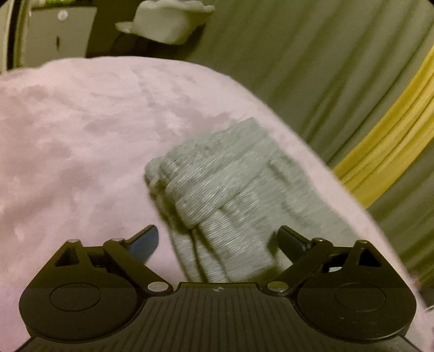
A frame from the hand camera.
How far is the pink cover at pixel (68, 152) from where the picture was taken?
It's about 14.7 cm away.
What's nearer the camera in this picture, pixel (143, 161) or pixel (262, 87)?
Pixel (143, 161) is nearer.
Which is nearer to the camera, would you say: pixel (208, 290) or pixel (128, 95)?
Pixel (208, 290), it seems.
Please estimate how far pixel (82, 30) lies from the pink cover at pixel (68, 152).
118.5 cm
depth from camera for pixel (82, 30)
Roughly 73.0 cm.
